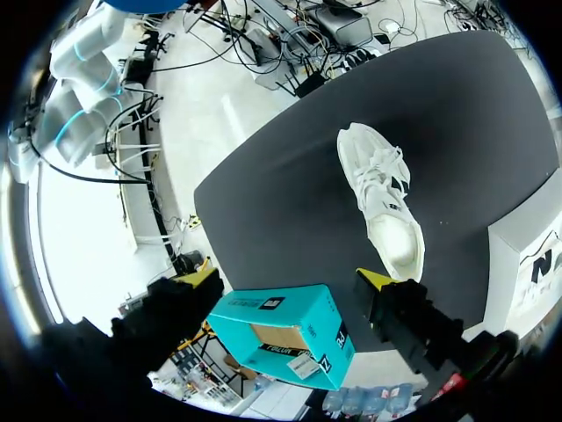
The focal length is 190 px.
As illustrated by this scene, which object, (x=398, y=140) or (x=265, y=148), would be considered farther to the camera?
(x=265, y=148)

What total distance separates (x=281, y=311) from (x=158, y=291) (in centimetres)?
36.0

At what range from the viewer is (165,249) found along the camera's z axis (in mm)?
2530

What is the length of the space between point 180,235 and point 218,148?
1.535 metres

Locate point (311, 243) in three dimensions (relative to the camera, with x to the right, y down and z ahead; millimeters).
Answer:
(60, 84, 420)

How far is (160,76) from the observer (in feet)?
6.777

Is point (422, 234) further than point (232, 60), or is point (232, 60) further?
point (232, 60)

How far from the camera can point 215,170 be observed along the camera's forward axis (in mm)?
545

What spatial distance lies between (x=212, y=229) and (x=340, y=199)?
0.454 meters

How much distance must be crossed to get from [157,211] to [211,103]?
7.068 ft

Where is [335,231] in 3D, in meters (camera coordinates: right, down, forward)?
(0.106, 0.053, 0.383)

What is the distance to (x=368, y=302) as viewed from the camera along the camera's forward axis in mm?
78

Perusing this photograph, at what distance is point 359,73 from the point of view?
0.280 meters

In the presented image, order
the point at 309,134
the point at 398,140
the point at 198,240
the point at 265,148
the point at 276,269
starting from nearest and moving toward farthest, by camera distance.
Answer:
the point at 398,140 → the point at 309,134 → the point at 265,148 → the point at 276,269 → the point at 198,240

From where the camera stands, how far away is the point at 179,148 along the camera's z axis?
1942 mm

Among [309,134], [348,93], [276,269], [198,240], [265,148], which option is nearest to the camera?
[348,93]

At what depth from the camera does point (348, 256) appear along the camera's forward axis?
37.8 cm

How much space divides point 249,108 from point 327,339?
4.859 ft

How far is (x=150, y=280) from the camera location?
6.893ft

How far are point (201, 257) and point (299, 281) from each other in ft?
6.857

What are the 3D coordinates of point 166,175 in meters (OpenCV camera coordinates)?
(-1.725, -0.453, 2.260)

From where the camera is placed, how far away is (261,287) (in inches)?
21.40

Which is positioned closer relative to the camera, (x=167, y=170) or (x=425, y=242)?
(x=425, y=242)
